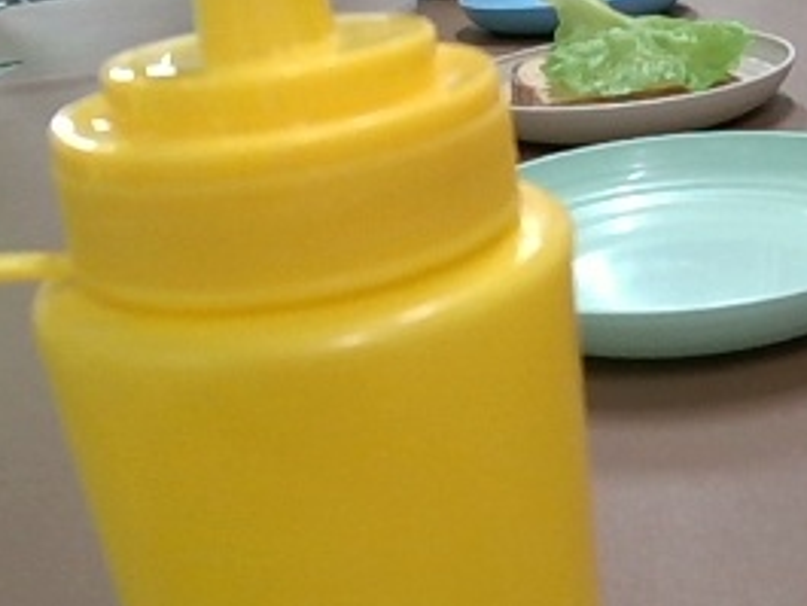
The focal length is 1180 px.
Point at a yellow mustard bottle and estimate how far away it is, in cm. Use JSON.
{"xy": [309, 321], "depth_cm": 10.7}
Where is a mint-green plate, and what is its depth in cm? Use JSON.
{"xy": [720, 242], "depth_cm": 45.5}
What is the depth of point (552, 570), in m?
0.131
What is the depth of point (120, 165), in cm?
10.4
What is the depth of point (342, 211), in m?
0.105
